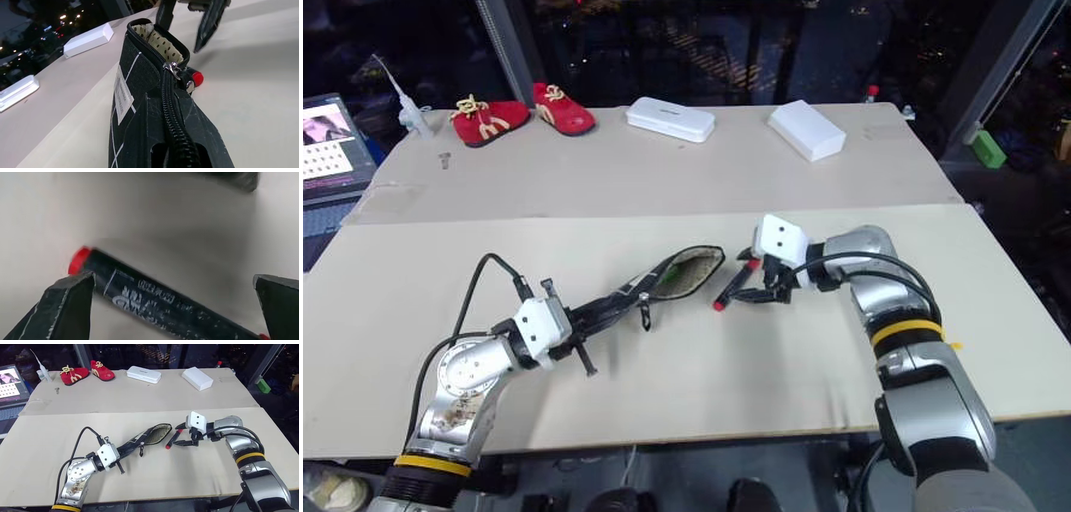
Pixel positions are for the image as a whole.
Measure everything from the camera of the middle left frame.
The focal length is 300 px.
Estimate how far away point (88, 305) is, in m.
0.095
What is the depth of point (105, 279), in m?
0.136
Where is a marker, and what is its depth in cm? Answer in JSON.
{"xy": [176, 315], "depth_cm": 13.7}
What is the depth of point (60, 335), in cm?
6.6
